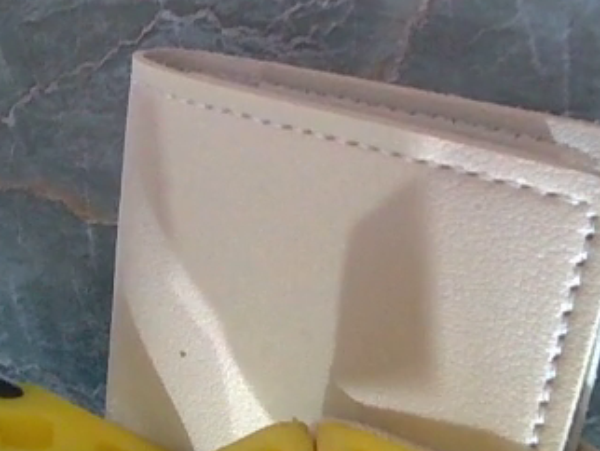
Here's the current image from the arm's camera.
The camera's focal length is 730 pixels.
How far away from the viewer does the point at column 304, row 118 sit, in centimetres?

Roughly 9.2 cm.

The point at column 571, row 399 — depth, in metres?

Close to 0.081 m.

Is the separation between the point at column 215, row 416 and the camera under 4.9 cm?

No.

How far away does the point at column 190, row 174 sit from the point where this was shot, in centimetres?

Roughly 10.4 cm from the viewpoint.

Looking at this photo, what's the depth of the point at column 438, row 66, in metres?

The camera is 0.101 m from the point at column 438, row 66.

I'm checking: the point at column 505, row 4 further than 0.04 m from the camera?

Yes.

